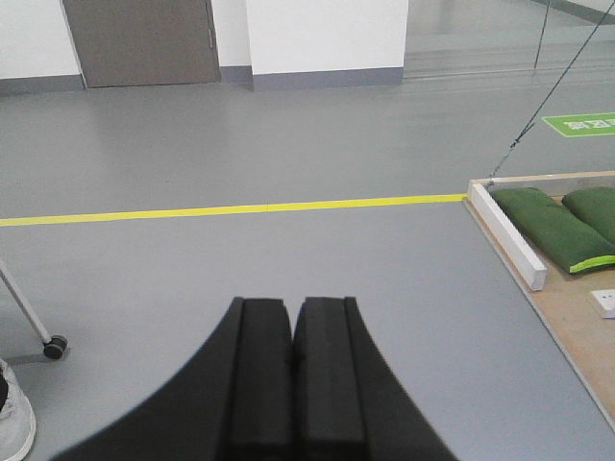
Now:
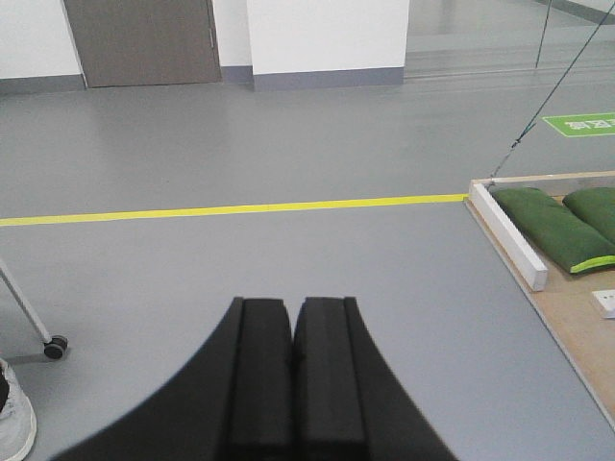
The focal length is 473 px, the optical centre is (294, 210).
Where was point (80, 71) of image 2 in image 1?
[79, 71]
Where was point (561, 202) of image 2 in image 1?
[560, 202]
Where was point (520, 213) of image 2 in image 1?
[519, 213]
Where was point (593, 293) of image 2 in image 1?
[592, 293]
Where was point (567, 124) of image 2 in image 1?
[566, 124]
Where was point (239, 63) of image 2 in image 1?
[239, 64]
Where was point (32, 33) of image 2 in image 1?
[31, 33]
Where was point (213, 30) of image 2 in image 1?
[213, 30]
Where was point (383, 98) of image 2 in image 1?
[383, 98]
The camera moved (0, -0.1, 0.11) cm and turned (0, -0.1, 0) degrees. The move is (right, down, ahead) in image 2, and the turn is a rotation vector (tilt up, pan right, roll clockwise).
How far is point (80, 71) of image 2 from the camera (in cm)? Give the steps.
In image 1: (79, 71)
Lens distortion: small
Corrected for the turn = (79, 71) rotated by (0, 0.1, 0) degrees = (80, 71)
Shift in x = 80 − 80 = 0 px, too small to triangulate
Depth by eye ≈ 331.4 cm
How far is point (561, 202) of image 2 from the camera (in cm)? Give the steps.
In image 1: (560, 202)
Lens distortion: small
Corrected for the turn = (560, 202) rotated by (0, 0.1, 0) degrees = (561, 202)
Shift in x = 561 − 561 = 0 px, too small to triangulate
Depth by eye ≈ 172.1 cm
